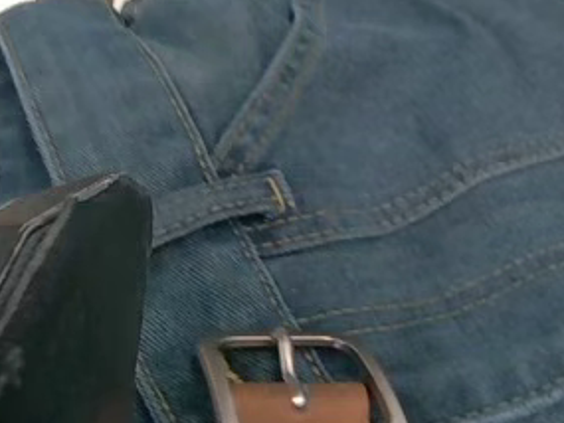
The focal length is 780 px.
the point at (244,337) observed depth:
18 centimeters.
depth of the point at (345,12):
30 centimeters.
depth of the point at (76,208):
8 centimeters.
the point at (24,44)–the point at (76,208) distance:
19 centimeters.
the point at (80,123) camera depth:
23 centimeters.
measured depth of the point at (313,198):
24 centimeters.
